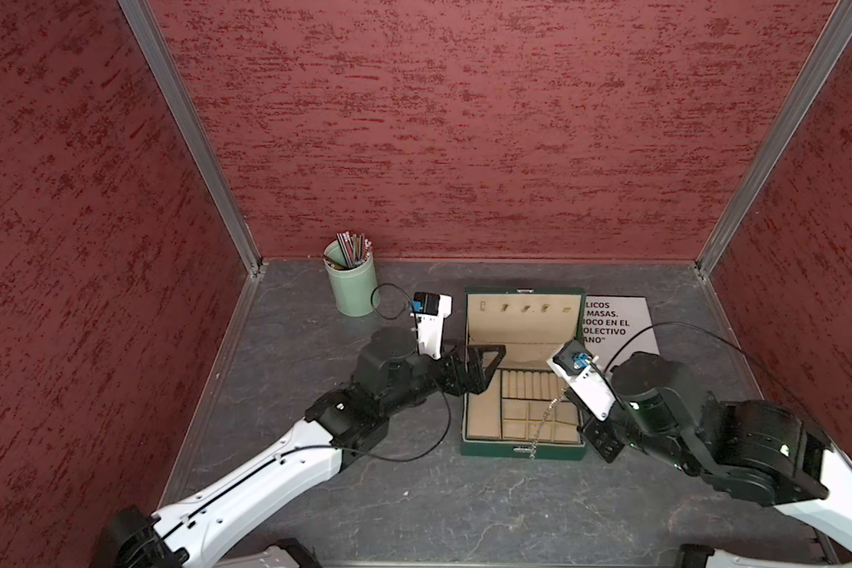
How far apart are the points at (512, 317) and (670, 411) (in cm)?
51.3
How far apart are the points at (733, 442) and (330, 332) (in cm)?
86.4
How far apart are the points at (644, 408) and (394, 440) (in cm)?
60.5
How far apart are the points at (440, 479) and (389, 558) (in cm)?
15.6
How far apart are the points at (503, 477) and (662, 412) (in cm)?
51.4
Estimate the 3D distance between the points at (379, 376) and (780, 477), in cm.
39.5
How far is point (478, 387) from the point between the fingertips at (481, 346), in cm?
10.5
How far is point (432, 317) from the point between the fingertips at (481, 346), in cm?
11.8
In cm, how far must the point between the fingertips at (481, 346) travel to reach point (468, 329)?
19.6
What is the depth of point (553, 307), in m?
0.928
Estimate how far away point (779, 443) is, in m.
0.403
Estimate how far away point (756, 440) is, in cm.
40.8
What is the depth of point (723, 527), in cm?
83.6
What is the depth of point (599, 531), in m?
0.826
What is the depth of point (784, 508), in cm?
42.0
